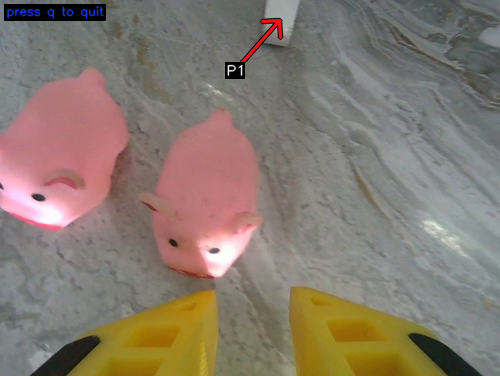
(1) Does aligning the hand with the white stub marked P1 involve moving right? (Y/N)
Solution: Y.
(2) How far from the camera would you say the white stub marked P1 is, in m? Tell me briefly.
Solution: Looks like 0.118 metres.
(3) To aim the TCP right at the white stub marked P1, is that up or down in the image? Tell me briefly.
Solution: Up, in the camera frame.
